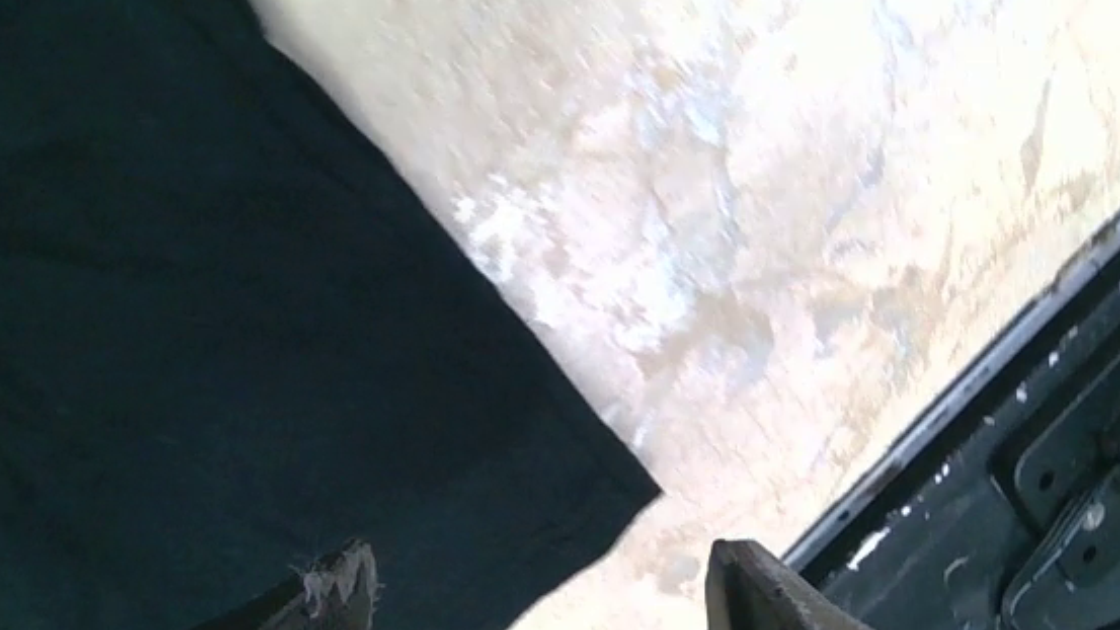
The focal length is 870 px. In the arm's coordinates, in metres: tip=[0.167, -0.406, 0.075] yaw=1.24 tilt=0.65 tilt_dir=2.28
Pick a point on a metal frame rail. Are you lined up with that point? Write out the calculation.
Metal frame rail: pixel (1031, 404)
Where the gripper would land if lowered straight down: (471, 443)
Offset right in the image ≈ 0.177 m
Offset up in the image ≈ -0.006 m, ignoring height (the point only appears above the landing spot because of the viewpoint)
Image right, in the arm's axes = (cos(yaw), sin(yaw)) = (cos(1.24), sin(1.24)) = (0.325, 0.946)
Image up, in the arm's axes = (-sin(yaw), cos(yaw)) = (-0.946, 0.325)
Move = offset right * image right + offset up * image up = 0.177 * (0.325, 0.946) + (-0.006) * (-0.946, 0.325) = (0.063, 0.165) m
Goal = tip + move = (0.167, -0.406) + (0.063, 0.165) = (0.230, -0.241) m
Distance to move = sqrt(0.063^2 + 0.165^2) = 0.177 m
Lined up (within 0.02 m)? 0.177 >= 0.02, so no
